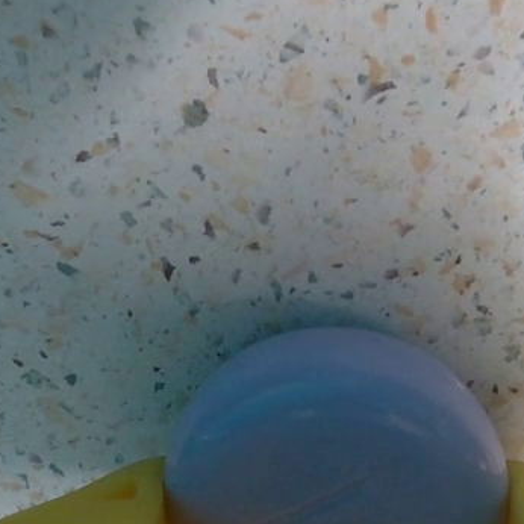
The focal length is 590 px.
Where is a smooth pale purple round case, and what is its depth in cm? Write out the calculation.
Position in the image: (336, 473)
Edge pixels: (167, 483), (506, 483)
Span in pixels = 506 − 167 = 339 px
Actual span ≈ 4.5 cm
Distance from the camera = focal length × actual span / span in pixels = 590 × 4.5 / 339 = 7.8 cm
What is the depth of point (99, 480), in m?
0.08
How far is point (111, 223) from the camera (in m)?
0.09
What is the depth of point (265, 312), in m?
0.09
